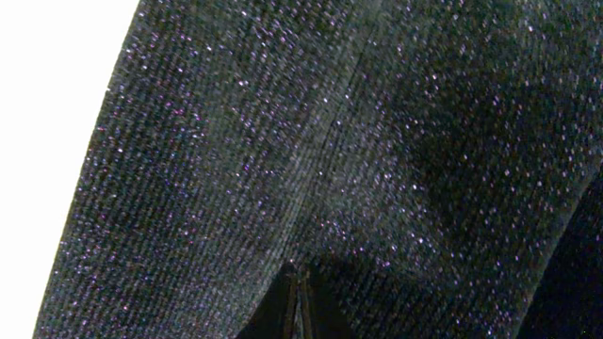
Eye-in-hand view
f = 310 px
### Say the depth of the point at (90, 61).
0.113 metres

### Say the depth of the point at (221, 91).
0.101 metres

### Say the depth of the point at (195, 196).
0.105 metres

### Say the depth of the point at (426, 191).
0.092 metres

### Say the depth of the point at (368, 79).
0.094 metres

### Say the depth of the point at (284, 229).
0.102 metres

